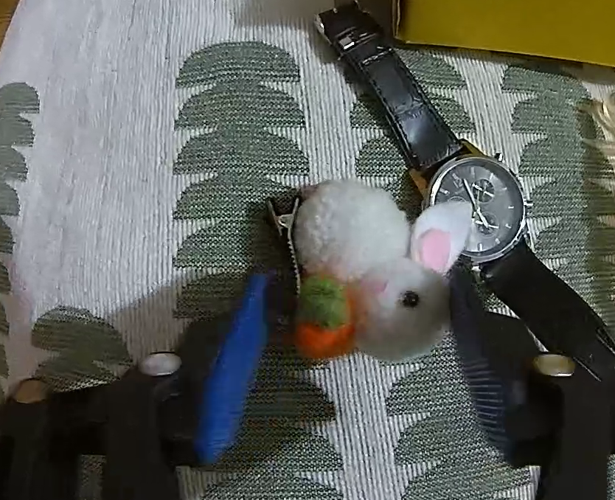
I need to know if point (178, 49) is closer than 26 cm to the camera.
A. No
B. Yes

B.

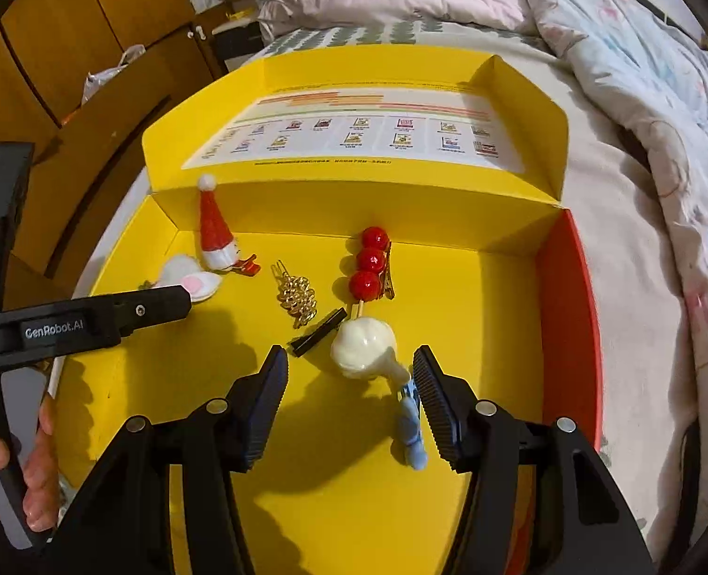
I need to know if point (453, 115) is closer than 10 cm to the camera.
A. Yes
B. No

B.

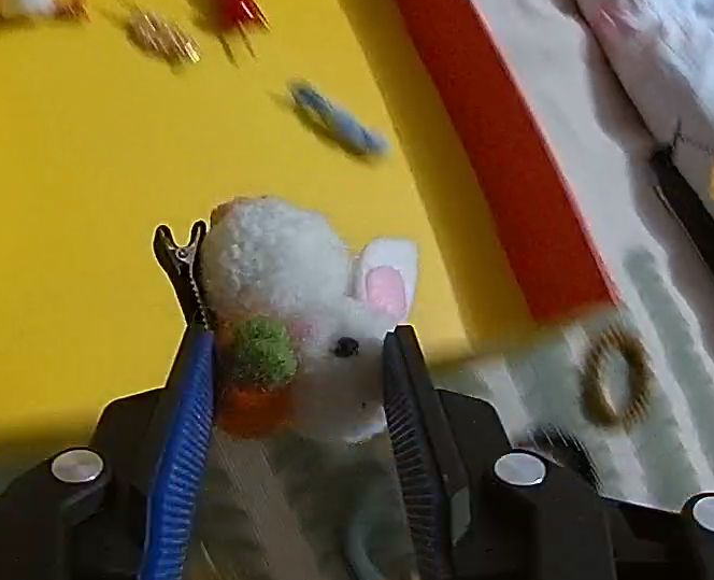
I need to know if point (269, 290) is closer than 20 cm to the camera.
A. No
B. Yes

B.

